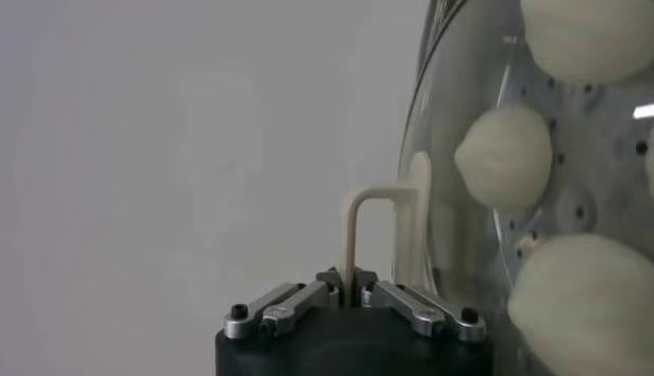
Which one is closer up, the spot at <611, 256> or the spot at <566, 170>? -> spot at <611, 256>
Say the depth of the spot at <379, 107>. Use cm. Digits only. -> 48.8
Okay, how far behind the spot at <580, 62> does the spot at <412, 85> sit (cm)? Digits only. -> 32.3
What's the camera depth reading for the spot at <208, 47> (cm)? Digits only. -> 46.4
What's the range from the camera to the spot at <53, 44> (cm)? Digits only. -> 45.2
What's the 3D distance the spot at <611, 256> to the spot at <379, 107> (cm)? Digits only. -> 37.2
